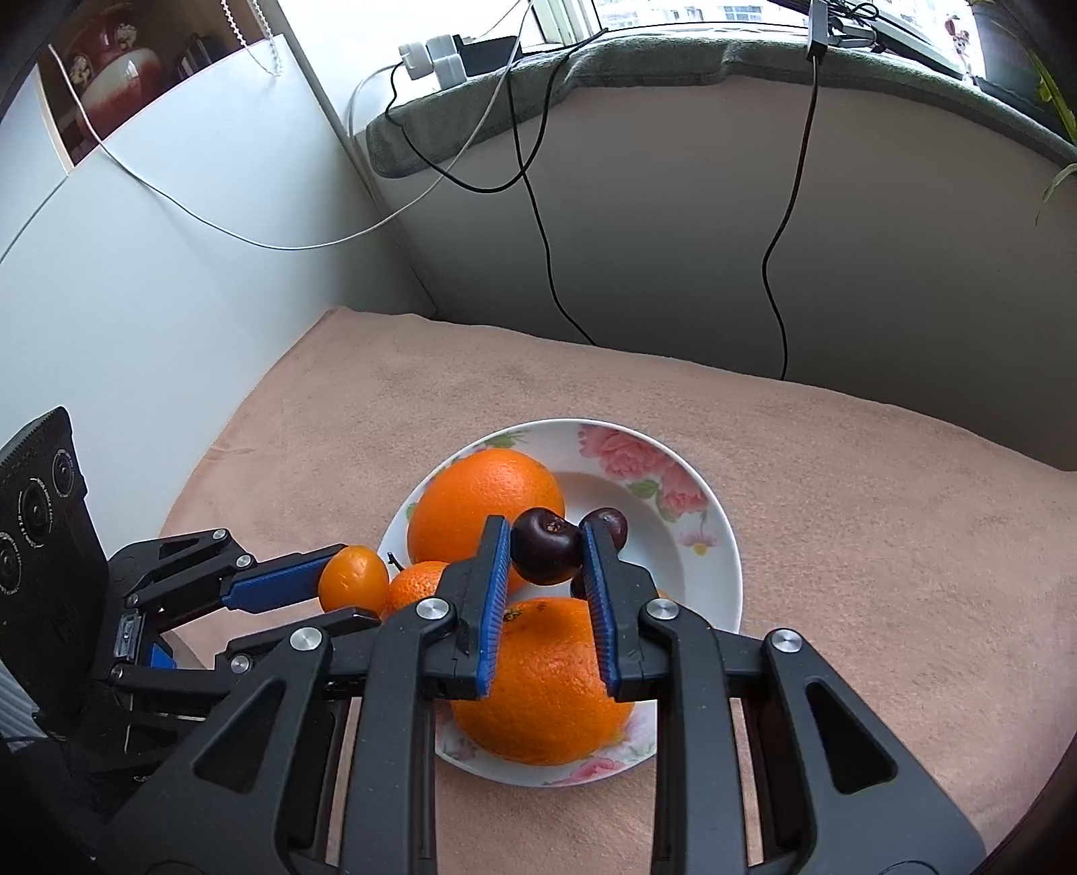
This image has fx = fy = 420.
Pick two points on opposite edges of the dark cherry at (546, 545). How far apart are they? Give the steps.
Actual span: about 2.3 cm
Edges: (546, 508), (546, 584)
Span in the image = 584 - 508 = 76 px
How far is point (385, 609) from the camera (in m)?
0.13
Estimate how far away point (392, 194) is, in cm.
45.4
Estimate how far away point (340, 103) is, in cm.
36.4
